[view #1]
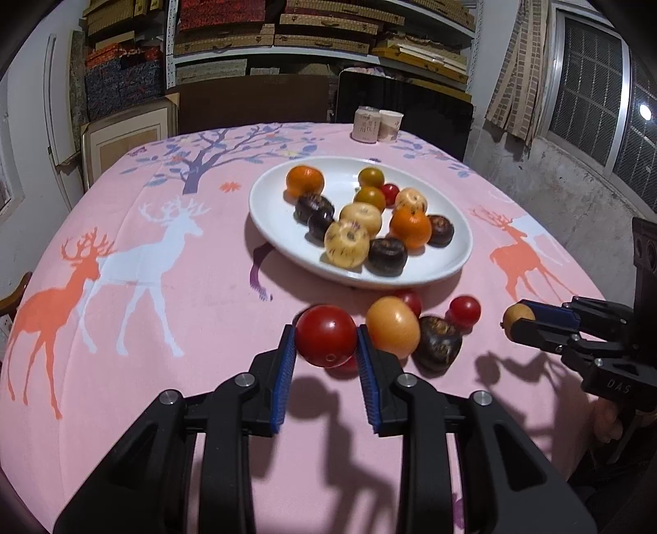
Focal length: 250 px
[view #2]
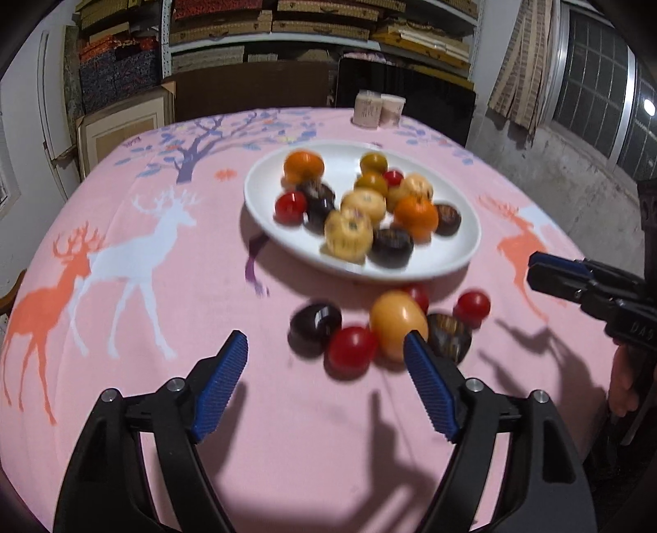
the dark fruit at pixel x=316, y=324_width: 3 centimeters
